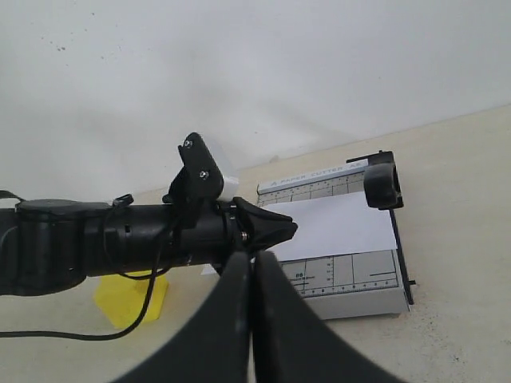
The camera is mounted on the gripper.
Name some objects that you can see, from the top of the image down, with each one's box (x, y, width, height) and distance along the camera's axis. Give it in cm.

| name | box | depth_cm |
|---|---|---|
| paper cutter | [258, 152, 156, 167] | 36.6 |
| white paper sheet | [264, 192, 133, 69] | 45.2 |
| yellow foam block | [93, 271, 75, 58] | 48.1 |

